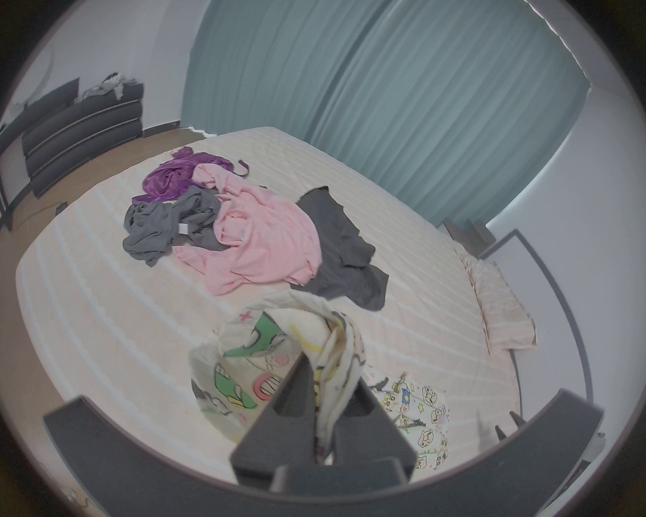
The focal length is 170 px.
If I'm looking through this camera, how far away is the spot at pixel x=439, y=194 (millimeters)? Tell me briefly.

The distance between the lens and the spot at pixel x=439, y=194 is 1269 millimeters.

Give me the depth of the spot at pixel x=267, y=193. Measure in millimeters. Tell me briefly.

In this image, the depth of the spot at pixel x=267, y=193 is roughly 434 millimeters.

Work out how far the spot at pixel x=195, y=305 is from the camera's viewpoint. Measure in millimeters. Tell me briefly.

The estimated depth of the spot at pixel x=195, y=305 from the camera is 256 millimeters.

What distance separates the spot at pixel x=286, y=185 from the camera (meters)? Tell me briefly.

The z-distance from the camera to the spot at pixel x=286, y=185 is 0.591 meters.

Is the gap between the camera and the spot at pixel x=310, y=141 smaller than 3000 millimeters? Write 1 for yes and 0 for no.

1

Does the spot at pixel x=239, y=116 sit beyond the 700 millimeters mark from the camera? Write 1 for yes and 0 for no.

1

